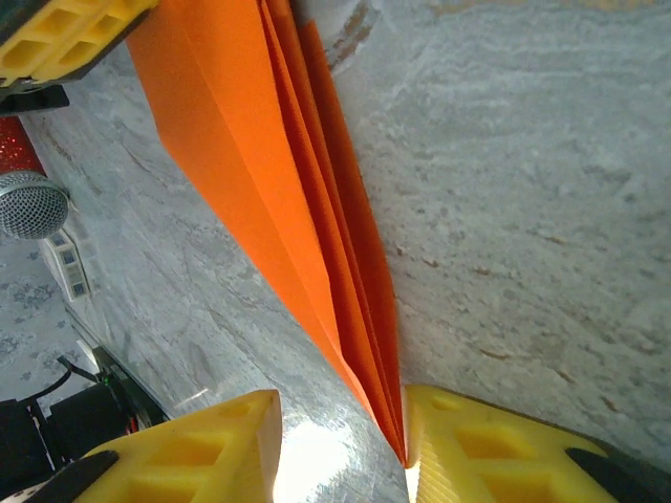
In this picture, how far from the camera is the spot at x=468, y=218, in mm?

72

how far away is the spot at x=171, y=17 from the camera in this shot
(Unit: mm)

116

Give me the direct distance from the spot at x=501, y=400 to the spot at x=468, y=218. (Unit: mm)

37

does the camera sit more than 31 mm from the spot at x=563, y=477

yes

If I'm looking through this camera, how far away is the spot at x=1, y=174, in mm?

307

